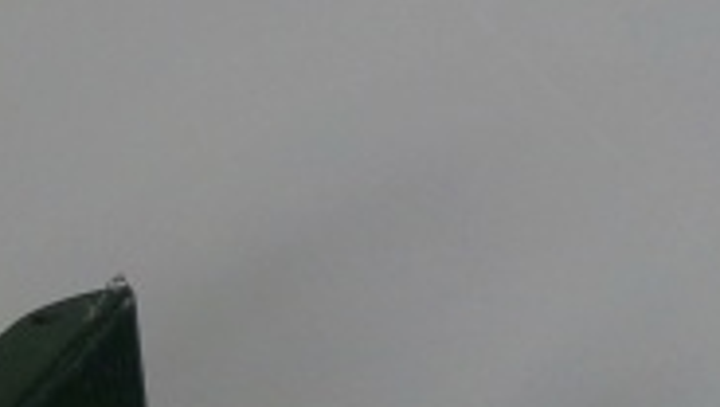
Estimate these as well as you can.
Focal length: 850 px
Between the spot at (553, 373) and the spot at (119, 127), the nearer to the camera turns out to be the spot at (553, 373).
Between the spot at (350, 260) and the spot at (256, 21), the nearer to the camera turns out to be the spot at (350, 260).
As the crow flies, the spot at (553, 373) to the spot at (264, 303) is 61 millimetres.
